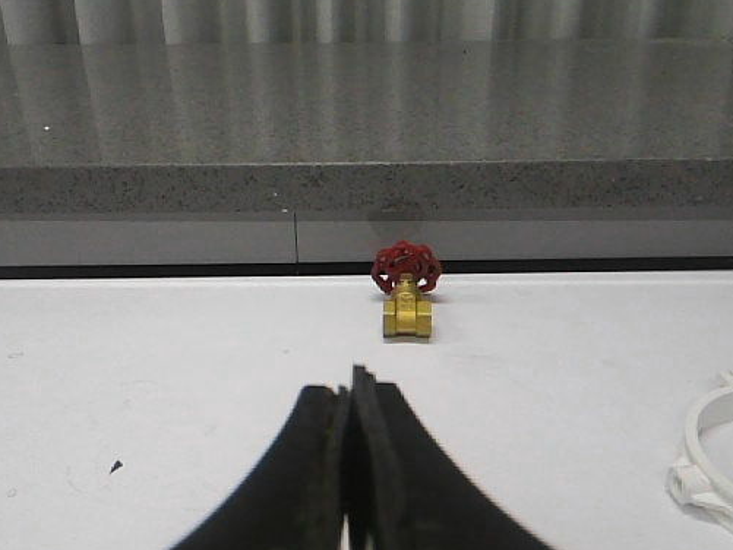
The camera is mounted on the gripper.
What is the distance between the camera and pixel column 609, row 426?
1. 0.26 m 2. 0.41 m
2
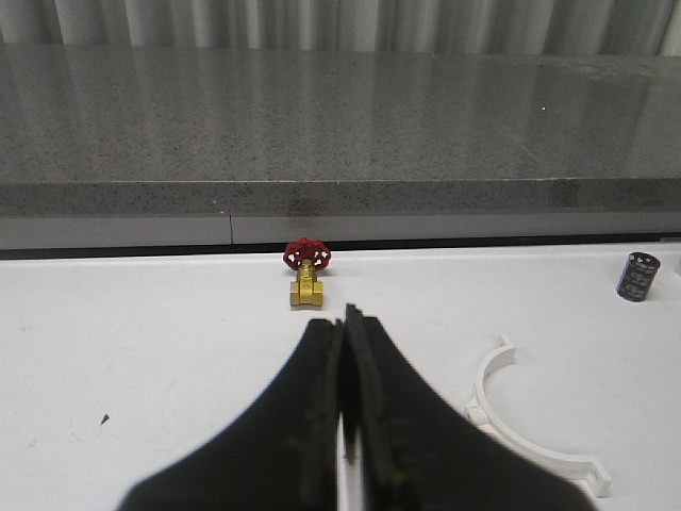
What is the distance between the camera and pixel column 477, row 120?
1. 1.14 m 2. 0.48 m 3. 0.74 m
3
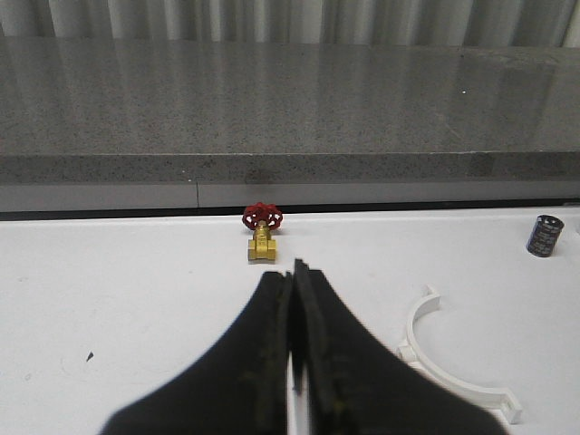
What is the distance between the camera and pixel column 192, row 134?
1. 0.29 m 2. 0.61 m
2
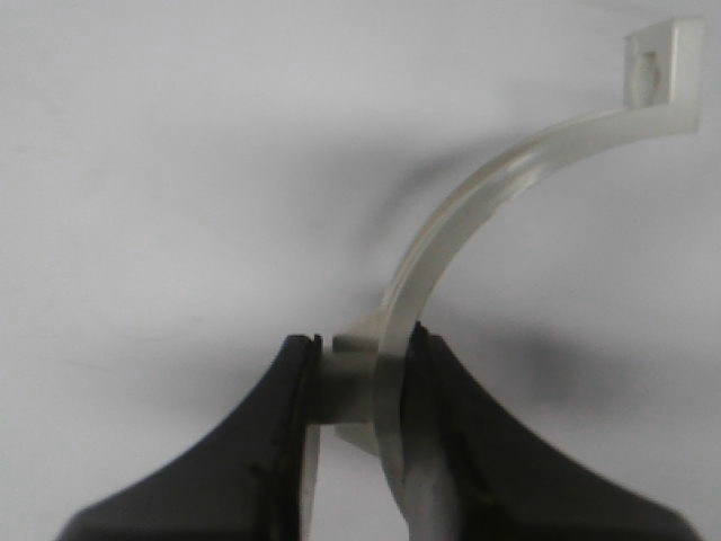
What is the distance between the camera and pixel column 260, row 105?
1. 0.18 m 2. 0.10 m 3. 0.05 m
1
